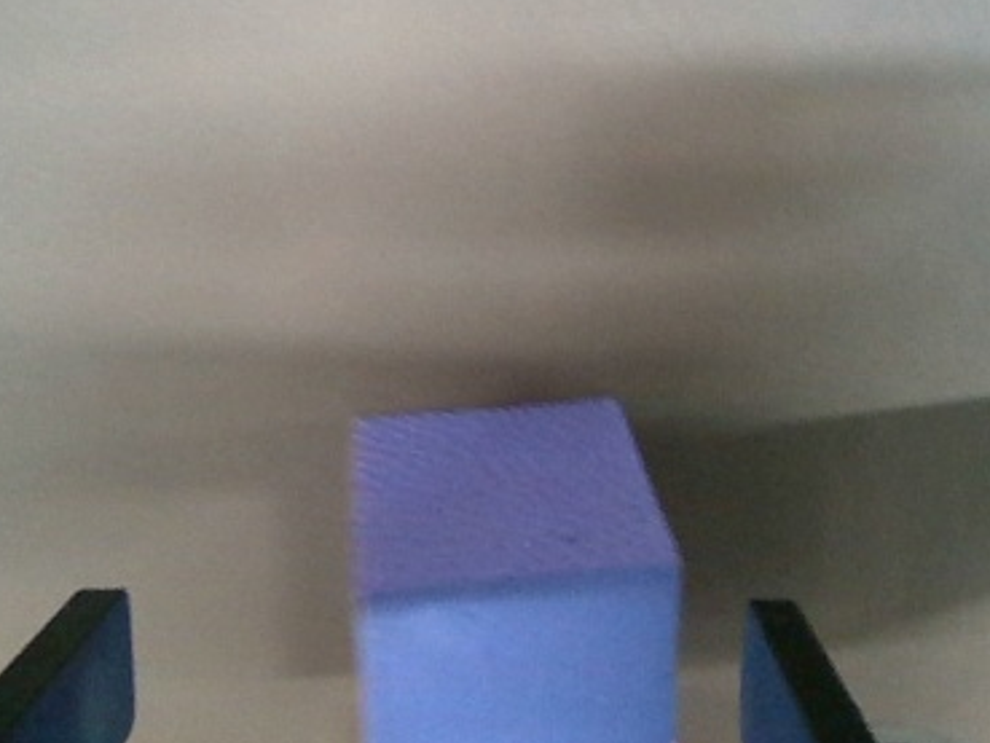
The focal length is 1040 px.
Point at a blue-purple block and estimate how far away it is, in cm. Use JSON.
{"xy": [516, 567], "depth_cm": 17.6}
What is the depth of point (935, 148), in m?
0.224
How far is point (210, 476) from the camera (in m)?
0.235
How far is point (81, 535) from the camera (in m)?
0.238
